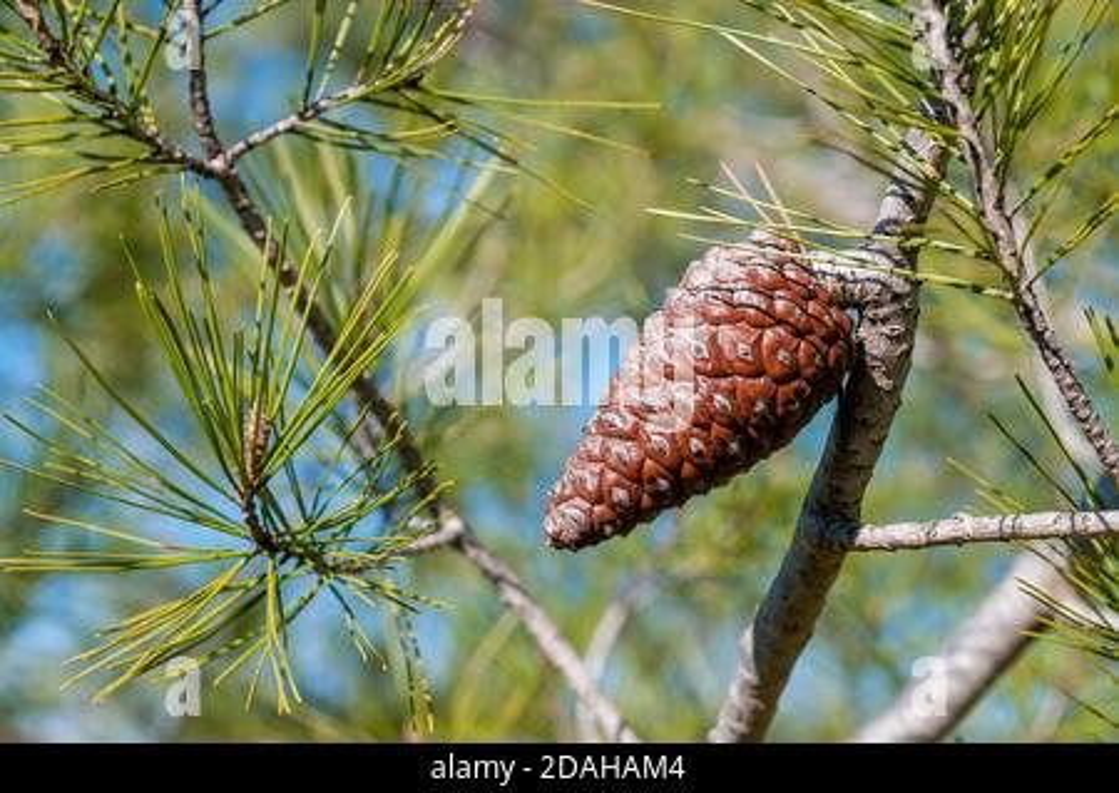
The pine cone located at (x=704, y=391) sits 0.484 m from the camera.
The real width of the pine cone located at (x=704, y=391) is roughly 0.039 m.
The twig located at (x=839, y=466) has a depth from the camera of 0.496 m.
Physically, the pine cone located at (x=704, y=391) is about 0.082 m in length.
